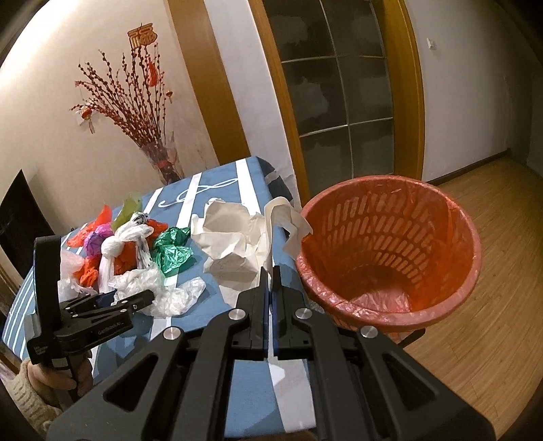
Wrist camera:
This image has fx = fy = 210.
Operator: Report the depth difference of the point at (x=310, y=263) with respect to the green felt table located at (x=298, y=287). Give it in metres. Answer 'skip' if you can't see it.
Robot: skip
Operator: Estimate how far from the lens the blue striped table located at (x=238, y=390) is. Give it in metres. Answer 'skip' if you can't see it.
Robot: 0.130 metres.
